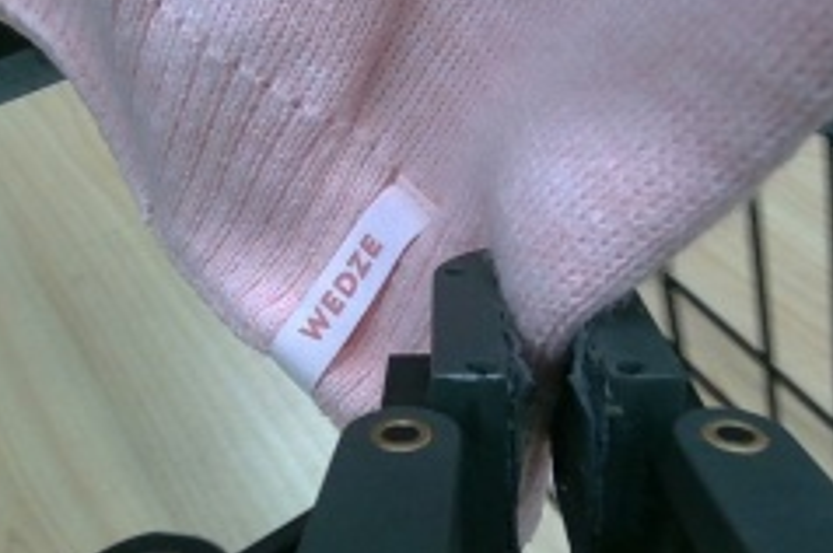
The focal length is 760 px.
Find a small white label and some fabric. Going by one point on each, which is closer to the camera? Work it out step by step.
Small white label: pixel (330, 309), depth ≈ 14.9 cm
Fabric: pixel (558, 29), depth ≈ 10.1 cm
Compare the depths: 10.1 < 14.9
Closer: fabric
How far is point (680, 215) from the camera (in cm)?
8.4
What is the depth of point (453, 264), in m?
0.11
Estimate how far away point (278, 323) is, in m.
0.16
